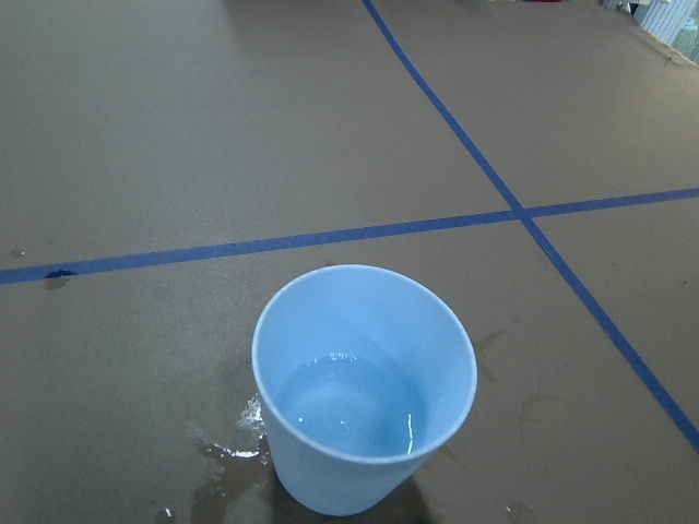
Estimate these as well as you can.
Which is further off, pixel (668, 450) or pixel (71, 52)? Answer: pixel (71, 52)
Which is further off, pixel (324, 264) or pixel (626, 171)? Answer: pixel (626, 171)
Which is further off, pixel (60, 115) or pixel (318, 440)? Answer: pixel (60, 115)
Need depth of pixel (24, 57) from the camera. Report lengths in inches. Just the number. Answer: 16.8
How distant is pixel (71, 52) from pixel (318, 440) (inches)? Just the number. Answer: 16.3
